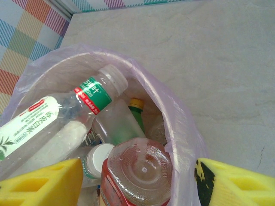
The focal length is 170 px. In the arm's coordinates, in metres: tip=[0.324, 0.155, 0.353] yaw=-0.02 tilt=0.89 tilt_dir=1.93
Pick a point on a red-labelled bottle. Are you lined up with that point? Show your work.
Red-labelled bottle: pixel (141, 176)
Spot straight below the gripper: (168, 165)
Gap right in the picture: about -0.021 m
Gap up in the picture: about -0.008 m
Picture right, in the arm's axes = (cos(yaw), sin(yaw)) = (cos(-0.02), sin(-0.02)) = (1.000, -0.020)
Picture up, in the arm's axes = (-sin(yaw), cos(yaw)) = (0.020, 1.000)
Move = gap right * picture right + gap up * picture up = -0.021 * (1.000, -0.020) + (-0.008) * (0.020, 1.000) = (-0.021, -0.008) m
New position = tip + move = (0.324, 0.155) + (-0.021, -0.008) = (0.303, 0.147) m
Length of the move = sqrt((-0.021)^2 + (-0.008)^2) = 0.022 m
Lined up (within 0.02 m)? 0.022 >= 0.02, so no
